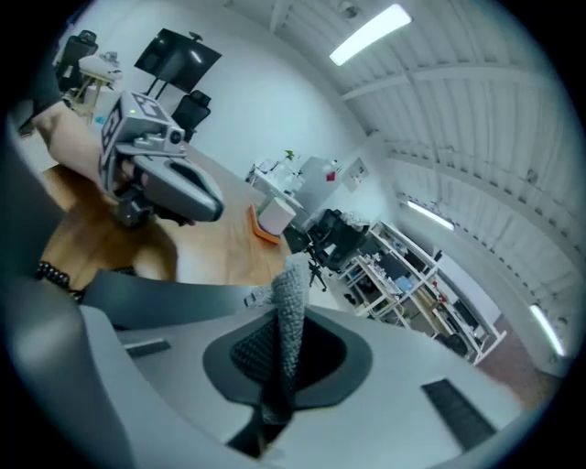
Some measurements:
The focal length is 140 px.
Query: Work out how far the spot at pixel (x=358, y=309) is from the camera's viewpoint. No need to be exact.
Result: Close to 237 cm.
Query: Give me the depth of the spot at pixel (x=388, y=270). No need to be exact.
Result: The spot at pixel (x=388, y=270) sits about 250 cm away.
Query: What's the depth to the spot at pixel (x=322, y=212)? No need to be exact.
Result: The camera is 298 cm from the spot at pixel (x=322, y=212).
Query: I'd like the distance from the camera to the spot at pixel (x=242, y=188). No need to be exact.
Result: The depth is 66 cm.
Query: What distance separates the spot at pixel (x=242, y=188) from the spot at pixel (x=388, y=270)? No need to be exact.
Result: It's about 310 cm.
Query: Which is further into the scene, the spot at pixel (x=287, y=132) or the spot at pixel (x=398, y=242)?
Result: I'd go with the spot at pixel (x=398, y=242).
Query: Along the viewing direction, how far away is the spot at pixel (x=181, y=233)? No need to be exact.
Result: It's about 21 cm away.
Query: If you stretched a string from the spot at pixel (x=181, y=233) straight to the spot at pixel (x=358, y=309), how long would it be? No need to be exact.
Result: That's roughly 303 cm.
